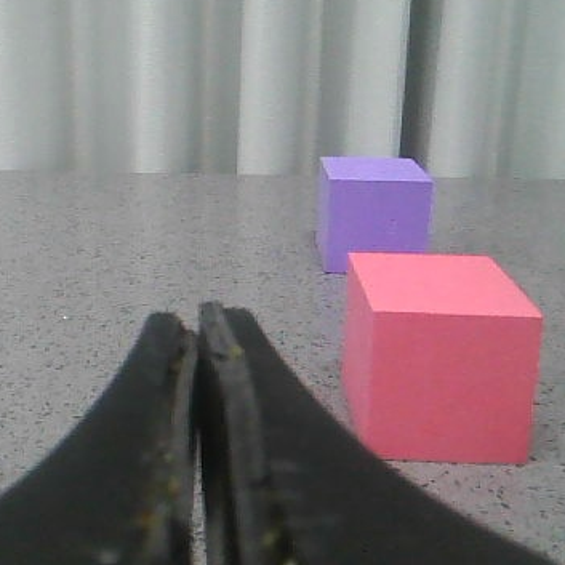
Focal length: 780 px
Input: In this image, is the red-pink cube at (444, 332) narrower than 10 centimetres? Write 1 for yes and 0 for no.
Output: 1
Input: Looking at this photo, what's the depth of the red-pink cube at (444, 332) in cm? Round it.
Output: 28
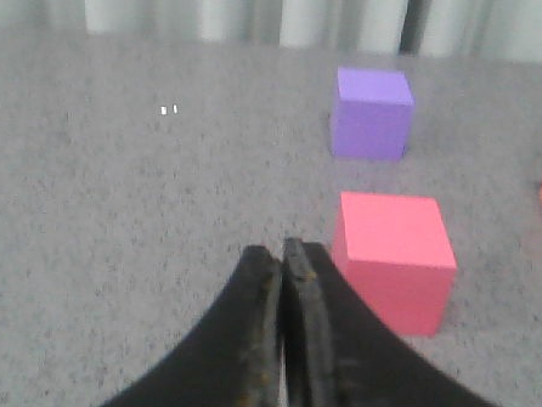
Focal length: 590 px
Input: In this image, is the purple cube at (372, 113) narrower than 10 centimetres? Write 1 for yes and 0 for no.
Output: 1
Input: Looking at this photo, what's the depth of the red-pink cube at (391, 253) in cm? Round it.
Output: 33
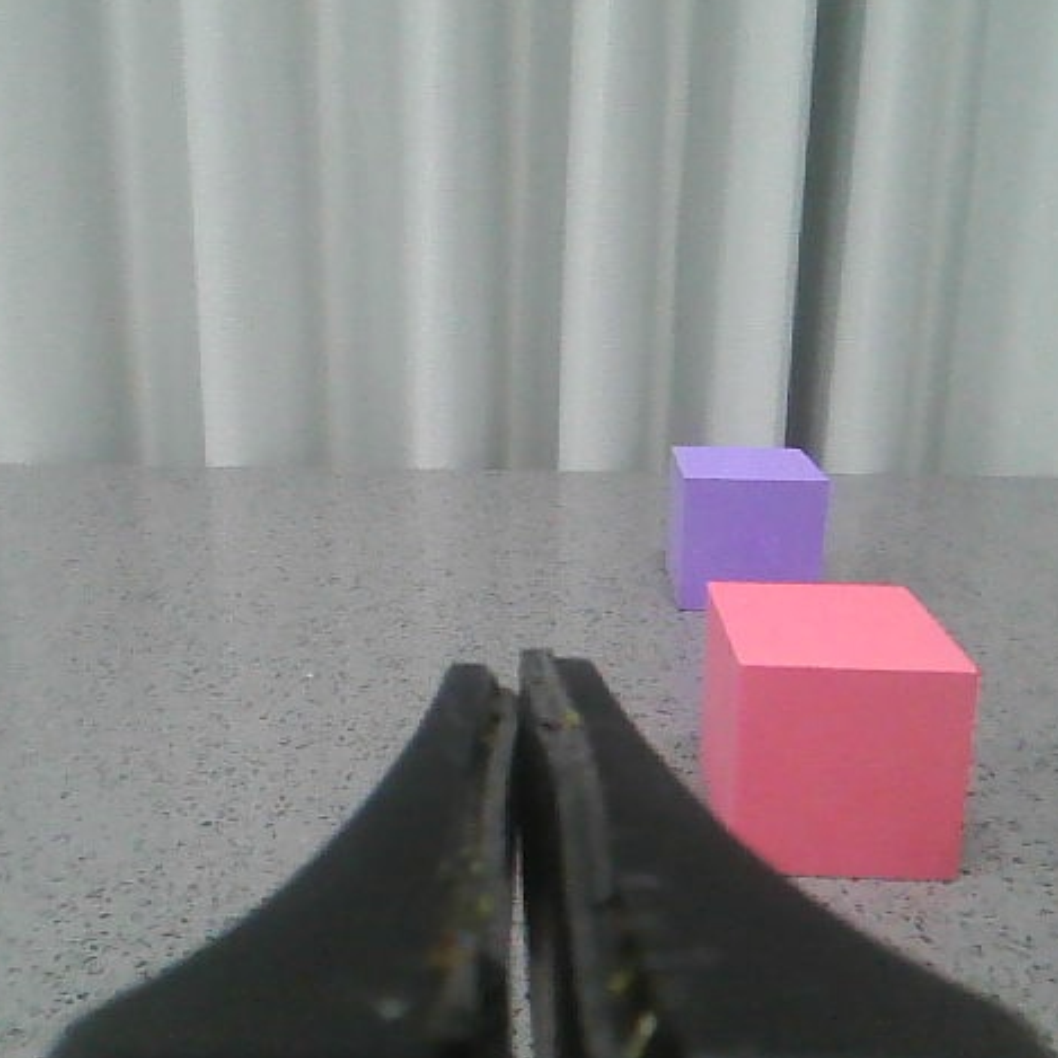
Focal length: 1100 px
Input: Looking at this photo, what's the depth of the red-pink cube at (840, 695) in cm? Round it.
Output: 28
